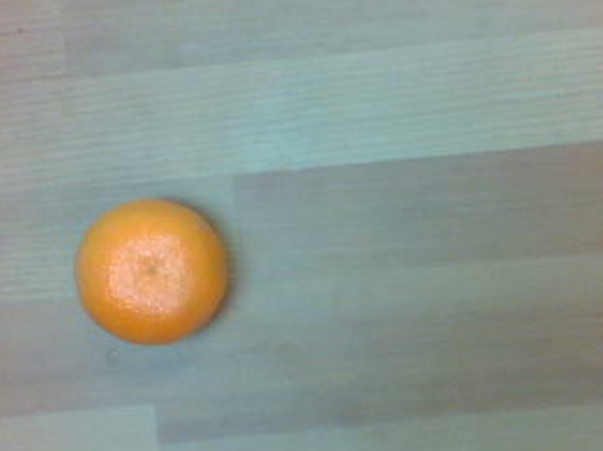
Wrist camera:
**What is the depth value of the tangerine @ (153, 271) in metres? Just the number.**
0.40

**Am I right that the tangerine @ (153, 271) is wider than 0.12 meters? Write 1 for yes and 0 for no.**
0

